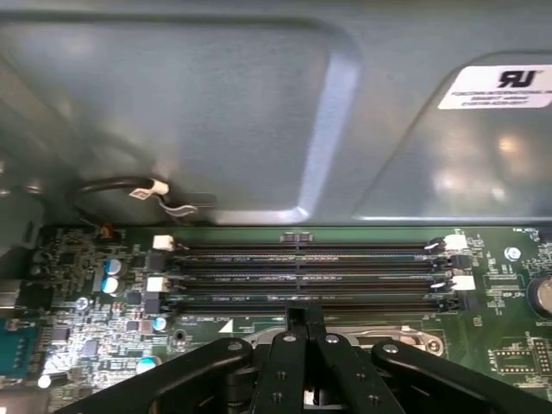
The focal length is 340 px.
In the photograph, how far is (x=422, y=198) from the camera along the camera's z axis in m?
0.157

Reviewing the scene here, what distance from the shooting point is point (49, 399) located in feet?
0.515

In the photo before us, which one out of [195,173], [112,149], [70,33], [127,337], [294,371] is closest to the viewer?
[70,33]

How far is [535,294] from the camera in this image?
174mm

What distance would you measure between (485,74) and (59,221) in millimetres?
195

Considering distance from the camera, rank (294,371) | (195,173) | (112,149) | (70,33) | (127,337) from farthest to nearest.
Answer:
(127,337)
(195,173)
(112,149)
(294,371)
(70,33)

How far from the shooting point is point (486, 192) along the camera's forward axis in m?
0.151

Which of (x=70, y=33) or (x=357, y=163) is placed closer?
(x=70, y=33)

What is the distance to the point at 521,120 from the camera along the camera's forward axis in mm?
99

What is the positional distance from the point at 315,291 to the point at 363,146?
0.089 metres

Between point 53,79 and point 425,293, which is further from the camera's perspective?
point 425,293

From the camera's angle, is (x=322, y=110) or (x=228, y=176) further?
(x=228, y=176)

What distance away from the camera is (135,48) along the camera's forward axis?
7.7 centimetres

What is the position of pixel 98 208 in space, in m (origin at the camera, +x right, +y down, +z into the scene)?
(-0.082, -0.001, 0.156)

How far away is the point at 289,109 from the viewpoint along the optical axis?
0.099 metres

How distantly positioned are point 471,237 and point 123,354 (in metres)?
0.192

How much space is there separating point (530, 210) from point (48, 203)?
23.3 cm

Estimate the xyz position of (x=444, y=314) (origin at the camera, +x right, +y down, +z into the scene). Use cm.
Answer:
(8.6, 5.3, 17.4)

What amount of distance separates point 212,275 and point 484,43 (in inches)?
5.82

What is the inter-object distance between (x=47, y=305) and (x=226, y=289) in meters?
0.089

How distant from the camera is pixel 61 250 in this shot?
0.590ft

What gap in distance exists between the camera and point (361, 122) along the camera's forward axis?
0.100 meters

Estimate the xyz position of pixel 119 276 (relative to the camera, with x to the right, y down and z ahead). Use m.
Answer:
(-0.081, 0.034, 0.174)
